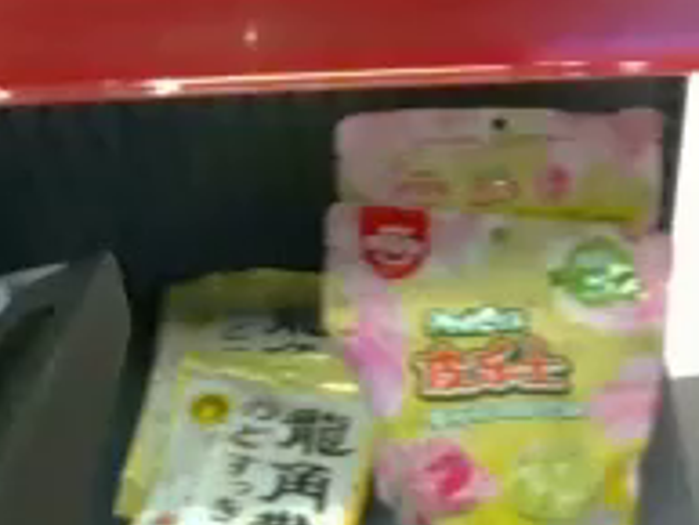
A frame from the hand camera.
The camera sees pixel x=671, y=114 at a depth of 62.3 cm.
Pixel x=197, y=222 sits 78.8 cm from the camera.
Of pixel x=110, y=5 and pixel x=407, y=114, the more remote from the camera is pixel x=407, y=114.
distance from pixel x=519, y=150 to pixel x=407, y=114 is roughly 6.1 cm
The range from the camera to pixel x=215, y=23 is 33.8 cm.
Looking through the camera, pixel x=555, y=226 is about 55.8 cm away.
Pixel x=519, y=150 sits 61.9 cm from the camera.
